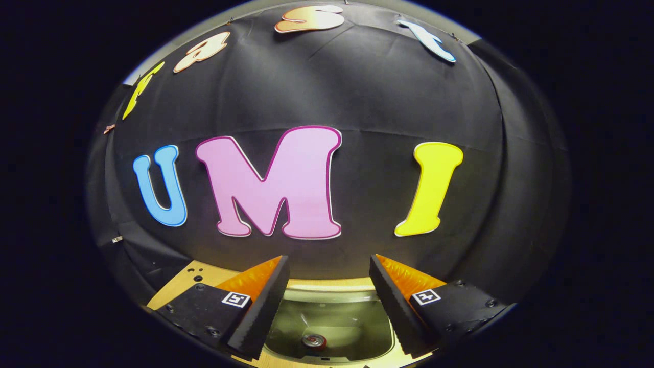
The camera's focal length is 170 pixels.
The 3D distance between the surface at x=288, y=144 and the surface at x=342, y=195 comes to 16.7 cm.
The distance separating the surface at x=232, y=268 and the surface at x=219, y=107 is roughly 64.4 cm.
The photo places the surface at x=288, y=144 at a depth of 31.0 cm.
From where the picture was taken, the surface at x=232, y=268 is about 51.6 cm away.
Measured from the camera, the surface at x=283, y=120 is 29.3 cm away.
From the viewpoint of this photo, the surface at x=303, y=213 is 37.2 cm away.
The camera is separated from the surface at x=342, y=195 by 35.8 cm.
